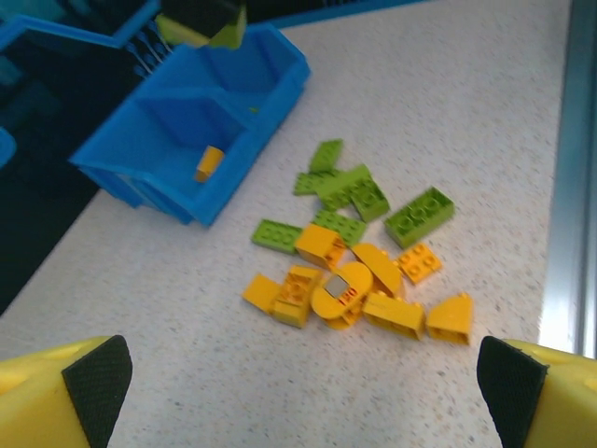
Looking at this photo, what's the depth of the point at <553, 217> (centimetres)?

The camera is 32.9 centimetres from the point at <553, 217>.

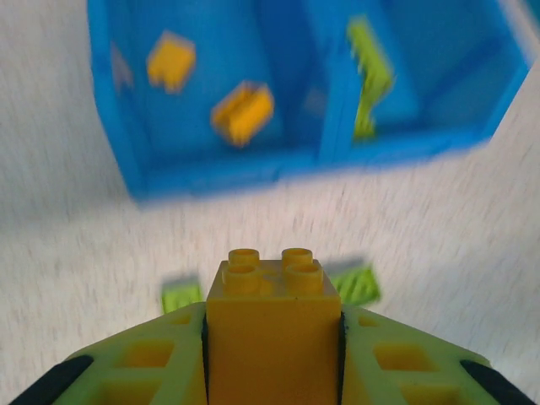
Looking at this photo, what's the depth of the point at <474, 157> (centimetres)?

The camera is 35.0 centimetres from the point at <474, 157>.

